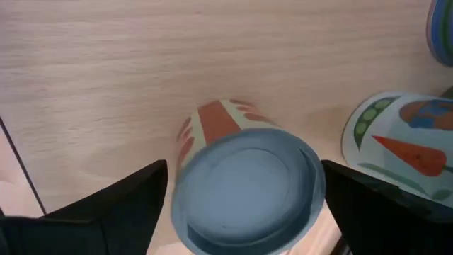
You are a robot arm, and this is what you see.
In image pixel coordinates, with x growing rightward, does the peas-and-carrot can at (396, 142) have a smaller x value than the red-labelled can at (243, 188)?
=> No
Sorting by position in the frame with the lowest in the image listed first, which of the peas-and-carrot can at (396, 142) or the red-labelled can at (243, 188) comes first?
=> The red-labelled can
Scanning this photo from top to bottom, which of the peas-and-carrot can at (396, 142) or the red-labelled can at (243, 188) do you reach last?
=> The red-labelled can
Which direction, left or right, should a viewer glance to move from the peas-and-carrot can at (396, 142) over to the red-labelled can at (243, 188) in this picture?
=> Left
